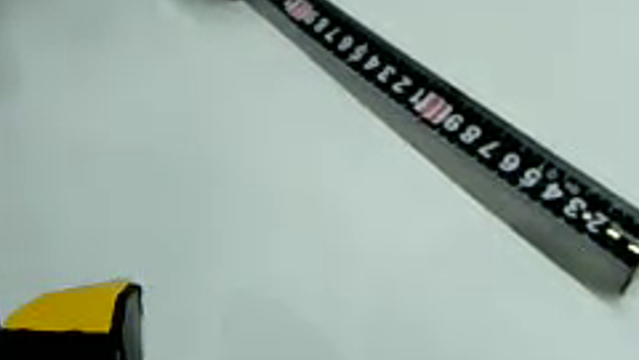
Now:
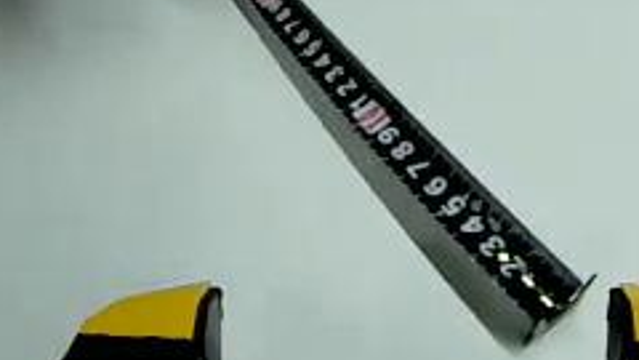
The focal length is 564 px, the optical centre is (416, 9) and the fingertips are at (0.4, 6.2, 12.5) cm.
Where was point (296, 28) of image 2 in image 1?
[338, 35]
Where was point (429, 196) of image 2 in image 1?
[506, 171]
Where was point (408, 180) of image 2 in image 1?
[483, 160]
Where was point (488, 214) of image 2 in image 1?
[565, 180]
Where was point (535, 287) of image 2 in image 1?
[622, 237]
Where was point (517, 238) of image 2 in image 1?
[597, 197]
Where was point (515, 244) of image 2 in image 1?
[595, 202]
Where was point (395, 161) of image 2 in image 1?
[465, 145]
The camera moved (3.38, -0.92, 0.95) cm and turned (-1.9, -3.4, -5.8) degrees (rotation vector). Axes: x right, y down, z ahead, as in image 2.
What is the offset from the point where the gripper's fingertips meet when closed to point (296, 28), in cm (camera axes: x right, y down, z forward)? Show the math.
Same point in image 1: (338, 35)
Lens distortion: small
With the camera's turn undone = (338, 35) rotated by (1.9, 3.4, 5.8) degrees = (371, 10)
Disparity in x = 371 − 296 = 75 px
Pixels from centre = 371 − 416 = -45 px
Depth = (focal length × move right − pixels from centre × move ahead) / disparity = (564 × 3.38 − (-45) × 0.95) / 75 = (1906.32 − (-42.75)) / 75 = 1949.07 / 75 = 26.0 cm
Right of the camera = (x − centre x) × depth / focal length = (296 − 416) × 26.0 / 564 = -5.5 cm
Down from the camera = (y − centre y) × depth / focal length = (28 − 9) × 26.0 / 564 = 0.9 cm
Offset = (right, down, depth) − fingertips = (-5.5, 0.9, 26.0) − (0.4, 6.2, 12.5) = (-5.9, -5.3, 13.5) cm
Between the fingers? no
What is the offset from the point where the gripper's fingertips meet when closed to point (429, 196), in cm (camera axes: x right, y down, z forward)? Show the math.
Same point in image 1: (506, 171)
Lens distortion: small
With the camera's turn undone = (506, 171) rotated by (1.9, 3.4, 5.8) degrees = (524, 162)
Disparity in x = 524 − 429 = 95 px
Pixels from centre = 524 − 416 = 108 px
Depth = (focal length × move right − pixels from centre × move ahead) / disparity = (564 × 3.38 − 108 × 0.95) / 95 = (1906.32 − 102.6) / 95 = 1803.72 / 95 = 19.0 cm
Right of the camera ≈ 0.5 cm
Down from the camera ≈ 6.5 cm
Offset = (right, down, depth) − fingertips = (0.5, 6.5, 19.0) − (0.4, 6.2, 12.5) = (0.1, 0.3, 6.5) cm
Between the fingers? no
